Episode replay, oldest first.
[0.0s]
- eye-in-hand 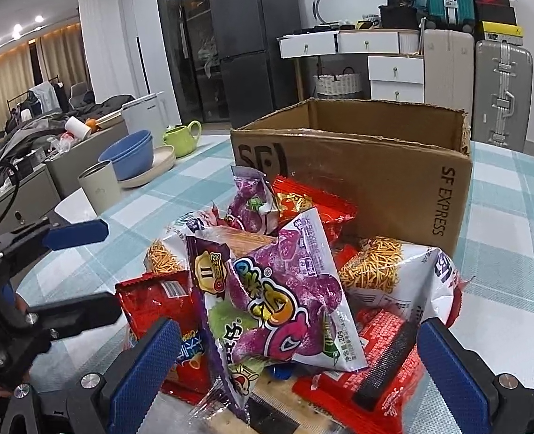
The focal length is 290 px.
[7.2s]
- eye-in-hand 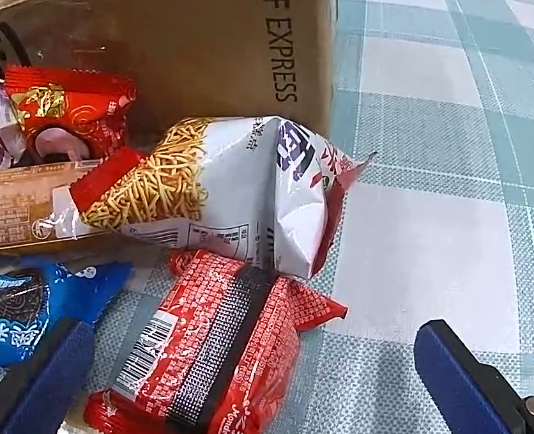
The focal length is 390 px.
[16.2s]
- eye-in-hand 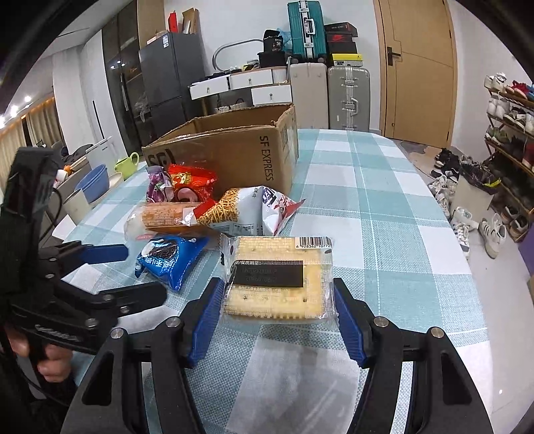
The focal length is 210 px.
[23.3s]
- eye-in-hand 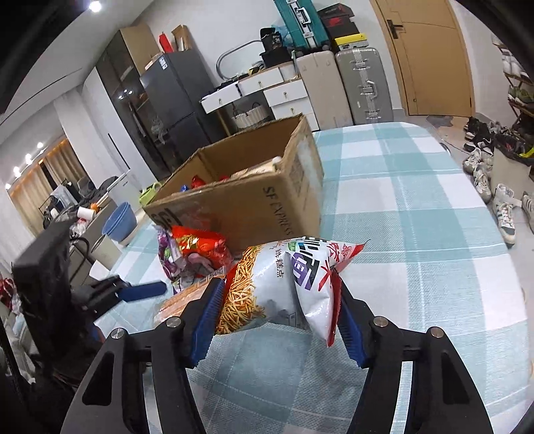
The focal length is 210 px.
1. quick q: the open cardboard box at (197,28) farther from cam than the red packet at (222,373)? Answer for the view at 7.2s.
Yes.
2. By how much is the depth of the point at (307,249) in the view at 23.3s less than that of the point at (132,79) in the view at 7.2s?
1.7 inches.
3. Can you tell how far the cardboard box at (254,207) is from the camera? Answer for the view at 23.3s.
~6.5 inches.
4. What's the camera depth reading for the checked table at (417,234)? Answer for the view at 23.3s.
~6.8 inches.
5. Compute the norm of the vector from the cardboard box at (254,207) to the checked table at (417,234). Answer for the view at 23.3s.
~6.4 inches.
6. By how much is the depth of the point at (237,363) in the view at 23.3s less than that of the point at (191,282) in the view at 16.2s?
1.2 inches.
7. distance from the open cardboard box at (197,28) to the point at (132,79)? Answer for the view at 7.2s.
~1.6 inches.
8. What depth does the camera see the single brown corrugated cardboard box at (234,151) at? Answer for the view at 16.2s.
~7.9 inches.
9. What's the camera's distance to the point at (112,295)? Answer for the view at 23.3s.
~6.2 inches.
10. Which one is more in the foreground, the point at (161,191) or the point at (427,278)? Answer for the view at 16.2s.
The point at (427,278).
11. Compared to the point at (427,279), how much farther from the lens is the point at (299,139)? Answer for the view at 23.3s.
~1.8 inches.
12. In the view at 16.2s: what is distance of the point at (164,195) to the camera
~8.4 inches.
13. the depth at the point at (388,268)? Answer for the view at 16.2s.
~6.5 inches.
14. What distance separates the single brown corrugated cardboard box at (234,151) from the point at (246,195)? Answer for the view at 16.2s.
~2.5 inches.
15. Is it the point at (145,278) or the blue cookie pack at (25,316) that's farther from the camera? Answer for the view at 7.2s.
The point at (145,278).
